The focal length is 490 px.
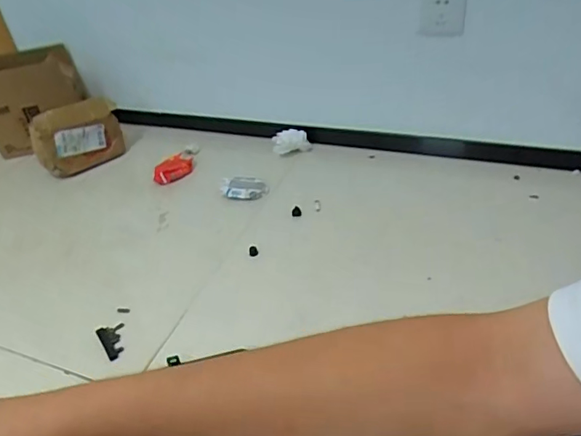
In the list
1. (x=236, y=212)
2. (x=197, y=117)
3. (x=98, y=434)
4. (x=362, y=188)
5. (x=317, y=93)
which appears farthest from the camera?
(x=197, y=117)

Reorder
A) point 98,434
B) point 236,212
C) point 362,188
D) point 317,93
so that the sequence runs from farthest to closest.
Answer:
1. point 362,188
2. point 236,212
3. point 317,93
4. point 98,434

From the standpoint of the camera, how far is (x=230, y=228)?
1.05 m

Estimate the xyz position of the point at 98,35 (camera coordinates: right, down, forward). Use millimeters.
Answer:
(-471, -447, 1210)

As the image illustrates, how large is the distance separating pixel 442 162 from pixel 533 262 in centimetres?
31.4

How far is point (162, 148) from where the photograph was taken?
124.7cm

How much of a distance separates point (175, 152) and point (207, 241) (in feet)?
1.01

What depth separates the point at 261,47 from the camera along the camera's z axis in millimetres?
751

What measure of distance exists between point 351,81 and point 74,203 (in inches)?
26.92

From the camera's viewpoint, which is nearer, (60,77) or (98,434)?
(98,434)

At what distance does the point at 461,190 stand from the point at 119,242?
787 mm

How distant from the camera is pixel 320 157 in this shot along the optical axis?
1256 mm

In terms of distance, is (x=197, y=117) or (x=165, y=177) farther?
(x=197, y=117)

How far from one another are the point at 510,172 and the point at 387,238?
0.32 meters

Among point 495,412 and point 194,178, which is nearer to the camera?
point 495,412

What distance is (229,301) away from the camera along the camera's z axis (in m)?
0.93

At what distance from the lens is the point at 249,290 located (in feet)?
3.10

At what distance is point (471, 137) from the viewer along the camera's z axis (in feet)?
3.66

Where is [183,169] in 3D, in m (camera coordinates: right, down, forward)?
(-0.256, -0.117, 1.178)

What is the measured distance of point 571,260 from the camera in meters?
0.99

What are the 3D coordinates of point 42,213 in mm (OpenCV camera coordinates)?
(-582, -9, 1159)

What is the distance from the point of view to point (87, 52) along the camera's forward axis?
1310mm

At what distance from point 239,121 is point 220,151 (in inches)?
4.79
